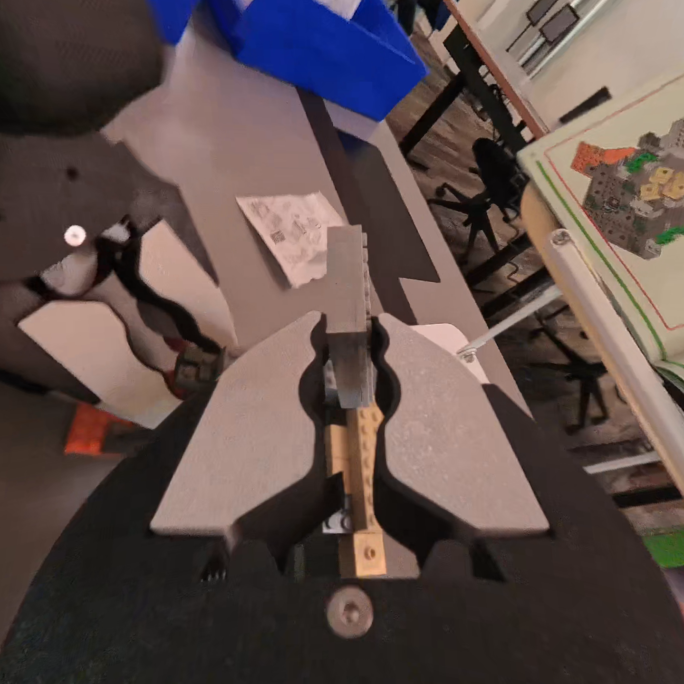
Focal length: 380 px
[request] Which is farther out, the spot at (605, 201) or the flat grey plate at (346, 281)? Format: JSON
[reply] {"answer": "spot at (605, 201)"}
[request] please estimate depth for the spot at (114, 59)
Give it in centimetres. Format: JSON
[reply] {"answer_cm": 8.1}
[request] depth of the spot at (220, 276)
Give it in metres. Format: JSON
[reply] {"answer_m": 0.302}
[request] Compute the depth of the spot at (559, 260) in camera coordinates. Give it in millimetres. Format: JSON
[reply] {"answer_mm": 285}
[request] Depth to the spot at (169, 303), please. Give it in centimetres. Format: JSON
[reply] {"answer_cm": 17.9}
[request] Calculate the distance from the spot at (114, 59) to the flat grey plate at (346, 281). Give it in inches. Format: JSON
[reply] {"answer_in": 3.1}
